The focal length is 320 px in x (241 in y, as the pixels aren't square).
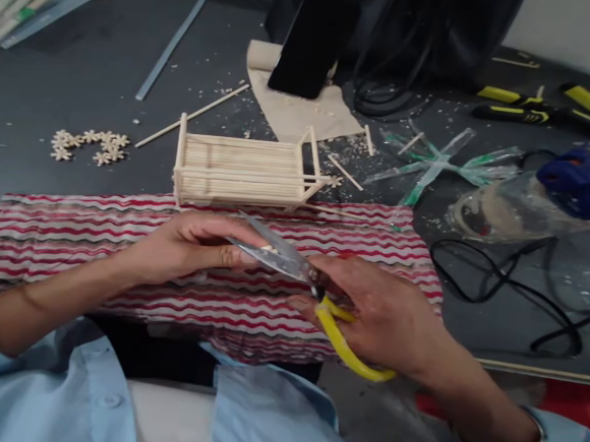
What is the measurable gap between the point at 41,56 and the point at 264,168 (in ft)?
1.146

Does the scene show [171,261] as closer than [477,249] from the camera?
Yes

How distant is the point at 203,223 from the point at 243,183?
0.326 feet

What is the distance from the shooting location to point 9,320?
0.680ft

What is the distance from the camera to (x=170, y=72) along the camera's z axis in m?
0.394

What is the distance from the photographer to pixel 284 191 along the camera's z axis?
0.330 meters

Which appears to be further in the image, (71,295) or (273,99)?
(273,99)

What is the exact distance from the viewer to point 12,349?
0.215 metres

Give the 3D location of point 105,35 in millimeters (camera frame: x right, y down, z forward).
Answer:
(-254, -331, 385)

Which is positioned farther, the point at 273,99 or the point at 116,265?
the point at 273,99

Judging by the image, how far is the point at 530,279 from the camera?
0.450 meters

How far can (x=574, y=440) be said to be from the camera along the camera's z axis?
0.292 meters

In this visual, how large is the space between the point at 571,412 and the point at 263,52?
1072mm

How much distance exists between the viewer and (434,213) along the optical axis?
1.444 feet

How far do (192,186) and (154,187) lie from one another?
6.1 cm

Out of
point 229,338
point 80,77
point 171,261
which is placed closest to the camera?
point 171,261

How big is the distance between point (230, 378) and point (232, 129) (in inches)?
13.69

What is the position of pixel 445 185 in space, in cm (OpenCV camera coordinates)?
(18.1, -6.0, 46.3)

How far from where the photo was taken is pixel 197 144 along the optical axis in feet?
1.062

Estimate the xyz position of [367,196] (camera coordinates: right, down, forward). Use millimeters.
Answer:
(80, -40, 417)

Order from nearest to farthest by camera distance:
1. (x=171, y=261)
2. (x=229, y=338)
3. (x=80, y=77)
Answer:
(x=171, y=261) < (x=229, y=338) < (x=80, y=77)

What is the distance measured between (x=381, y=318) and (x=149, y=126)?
1.153 ft

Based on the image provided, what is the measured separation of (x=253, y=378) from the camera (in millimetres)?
280
